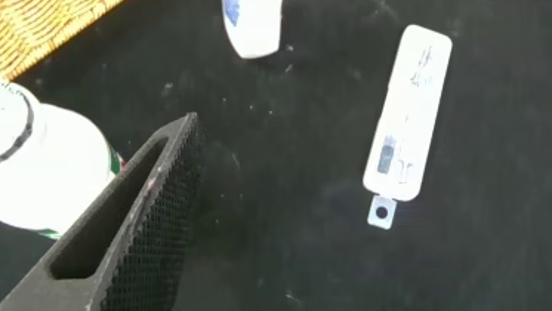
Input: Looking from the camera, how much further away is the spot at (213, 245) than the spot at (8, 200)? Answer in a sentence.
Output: The depth of the spot at (213, 245) exceeds that of the spot at (8, 200) by 102 millimeters.
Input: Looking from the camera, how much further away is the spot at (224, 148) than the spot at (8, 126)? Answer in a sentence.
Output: The depth of the spot at (224, 148) exceeds that of the spot at (8, 126) by 146 millimeters.
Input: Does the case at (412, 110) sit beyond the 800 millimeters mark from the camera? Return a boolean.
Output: false
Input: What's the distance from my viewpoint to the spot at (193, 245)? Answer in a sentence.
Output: The camera sees the spot at (193, 245) at a depth of 289 millimeters.
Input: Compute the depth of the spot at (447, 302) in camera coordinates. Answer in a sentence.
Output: The camera's distance to the spot at (447, 302) comes out to 278 millimeters.
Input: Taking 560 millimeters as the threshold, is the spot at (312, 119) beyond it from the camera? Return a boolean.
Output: false
